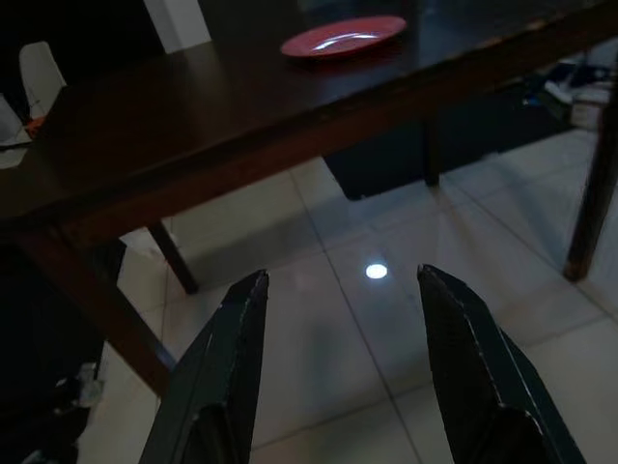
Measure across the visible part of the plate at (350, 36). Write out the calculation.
Physical size ≈ 19.2 cm
Edges: (281, 51), (406, 24)
Apparent size = √((406 − 281)² + (51 − 24)²) = 128 px
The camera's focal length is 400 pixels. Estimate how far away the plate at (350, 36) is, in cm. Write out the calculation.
Distance = focal length × physical size / apparent size = 400 × 19.2 / 128 = 60.0 cm
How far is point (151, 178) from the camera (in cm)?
42.3
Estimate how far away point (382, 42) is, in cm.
55.5
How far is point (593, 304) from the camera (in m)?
0.89
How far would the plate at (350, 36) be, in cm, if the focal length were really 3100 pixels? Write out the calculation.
Distance = focal length × physical size / apparent size = 3100 × 19.2 / 128 = 465.0 cm
